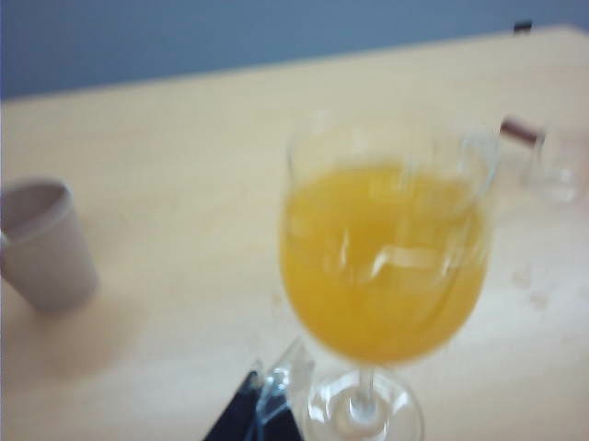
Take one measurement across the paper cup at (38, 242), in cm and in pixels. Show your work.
Physical span ≈ 10.5 cm
Edges: (20, 183), (60, 311)
Span in pixels = √((60 - 20)² + (311 - 183)²) = 134 px
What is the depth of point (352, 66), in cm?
71.3
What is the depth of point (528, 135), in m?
0.448
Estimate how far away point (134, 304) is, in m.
0.335
